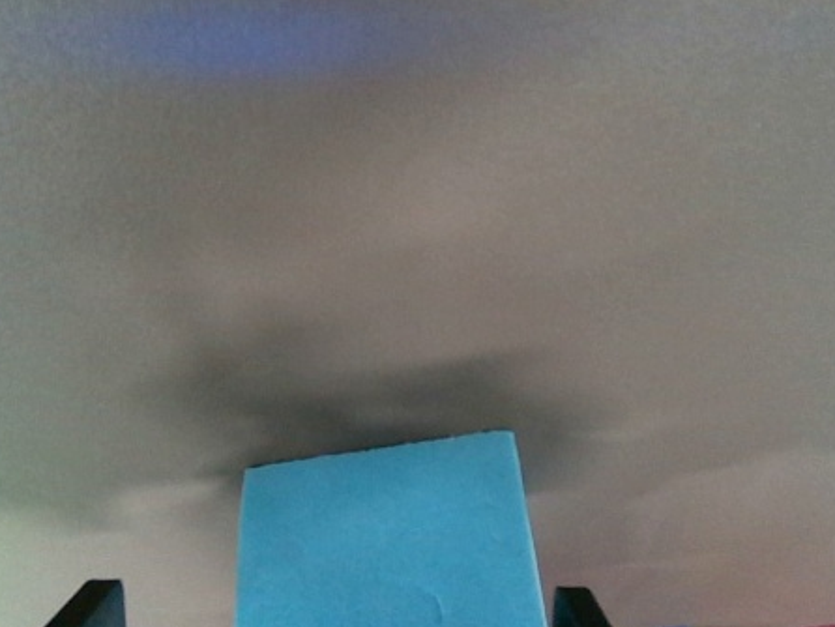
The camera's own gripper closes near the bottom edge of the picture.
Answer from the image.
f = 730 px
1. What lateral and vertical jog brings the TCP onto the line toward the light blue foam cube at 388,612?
Right: 1.1 centimeters; up: 1.8 centimeters.
